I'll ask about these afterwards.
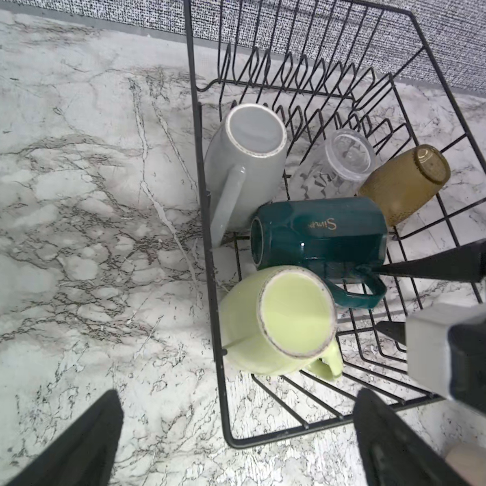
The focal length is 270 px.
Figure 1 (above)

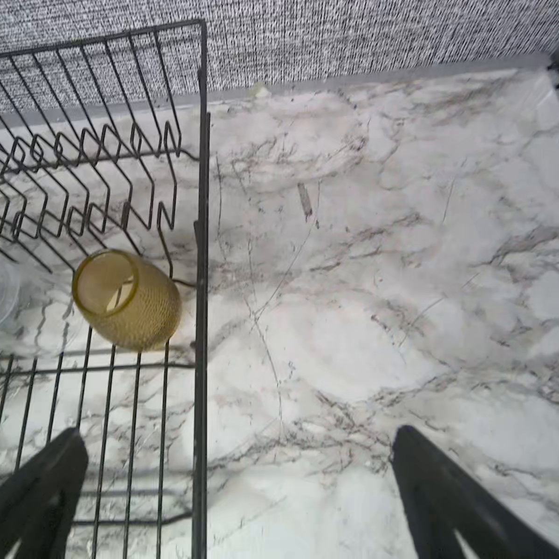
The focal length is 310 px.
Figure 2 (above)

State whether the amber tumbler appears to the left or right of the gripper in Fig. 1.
Right
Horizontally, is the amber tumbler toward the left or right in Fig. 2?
Left
